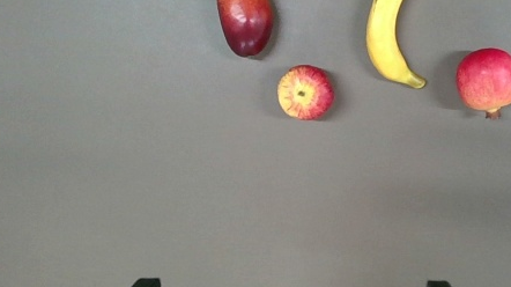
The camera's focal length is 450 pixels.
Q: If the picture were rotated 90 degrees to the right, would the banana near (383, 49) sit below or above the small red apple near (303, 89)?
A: below
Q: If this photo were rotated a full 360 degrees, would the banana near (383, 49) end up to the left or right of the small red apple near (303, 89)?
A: right
